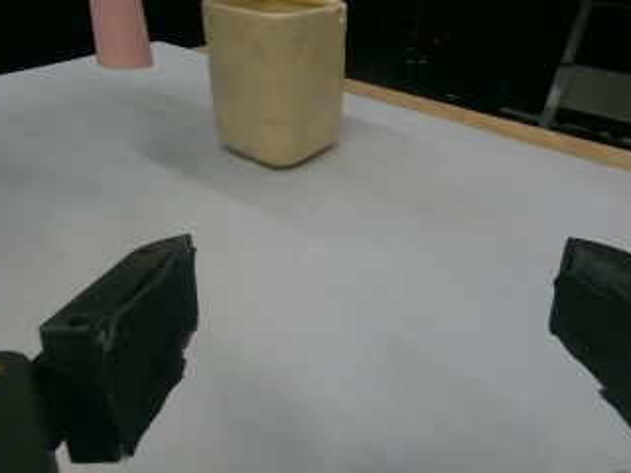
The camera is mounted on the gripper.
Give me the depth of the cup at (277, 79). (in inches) Roughly 11.3 inches.
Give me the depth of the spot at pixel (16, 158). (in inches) Roughly 13.6 inches.
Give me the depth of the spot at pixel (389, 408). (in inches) Roughly 6.9 inches.
